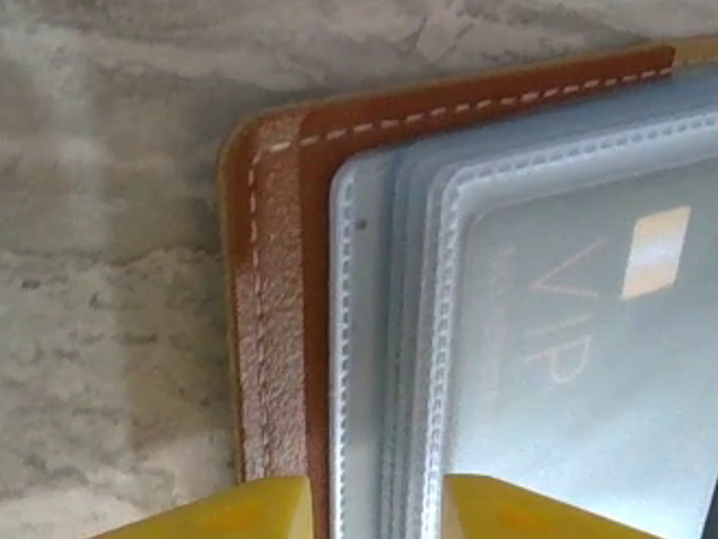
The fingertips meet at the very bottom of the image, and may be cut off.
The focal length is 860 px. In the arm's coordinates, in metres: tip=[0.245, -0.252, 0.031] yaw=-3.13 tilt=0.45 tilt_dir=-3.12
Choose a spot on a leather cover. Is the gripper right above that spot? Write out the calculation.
Leather cover: at (273, 308)
Spot straight below the gripper: (343, 470)
Offset right in the image ≈ -0.007 m
Offset up in the image ≈ 0.023 m
Image right, in the arm's axes = (cos(yaw), sin(yaw)) = (cos(-3.13), sin(-3.13)) = (-1.000, -0.012)
Image up, in the arm's axes = (-sin(yaw), cos(yaw)) = (0.012, -1.000)
Move = offset right * image right + offset up * image up = -0.007 * (-1.000, -0.012) + 0.023 * (0.012, -1.000) = (0.007, -0.023) m
Goal = tip + move = (0.245, -0.252) + (0.007, -0.023) = (0.252, -0.275) m
Length of the move = sqrt(0.007^2 + (-0.023)^2) = 0.024 m
Lined up (within 0.02 m)? 0.024 >= 0.02, so no
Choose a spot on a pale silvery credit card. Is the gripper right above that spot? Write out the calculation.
Pale silvery credit card: at (616, 330)
Spot straight below the gripper: (343, 470)
Offset right in the image ≈ 0.034 m
Offset up in the image ≈ 0.013 m
Image right, in the arm's axes = (cos(yaw), sin(yaw)) = (cos(-3.13), sin(-3.13)) = (-1.000, -0.012)
Image up, in the arm's axes = (-sin(yaw), cos(yaw)) = (0.012, -1.000)
Move = offset right * image right + offset up * image up = 0.034 * (-1.000, -0.012) + 0.013 * (0.012, -1.000) = (-0.034, -0.013) m
Goal = tip + move = (0.245, -0.252) + (-0.034, -0.013) = (0.211, -0.265) m
Length of the move = sqrt((-0.034)^2 + (-0.013)^2) = 0.036 m
Lined up (within 0.02 m)? 0.036 >= 0.02, so no
